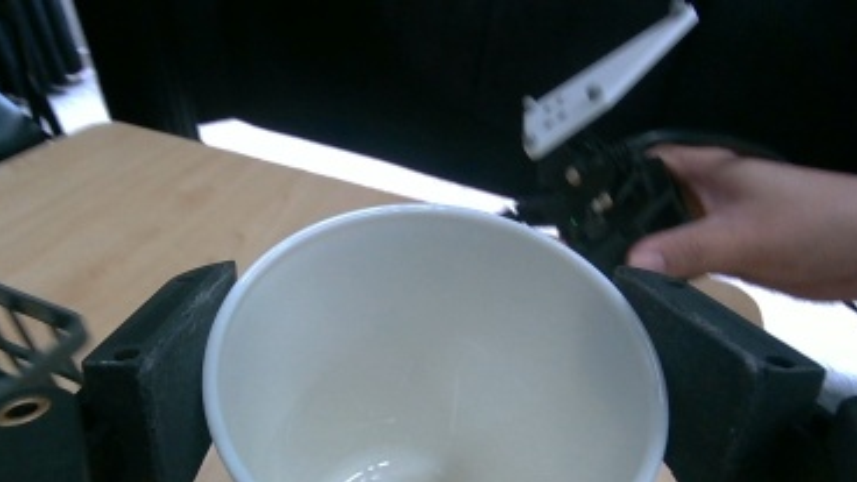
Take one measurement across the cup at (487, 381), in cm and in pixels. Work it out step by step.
True span ≈ 7.1 cm
Edges: (203, 381), (662, 381)
Span in the image = 662 − 203 = 459 px
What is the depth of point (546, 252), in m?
0.09
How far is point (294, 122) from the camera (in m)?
1.38
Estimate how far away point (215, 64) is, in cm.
134.0
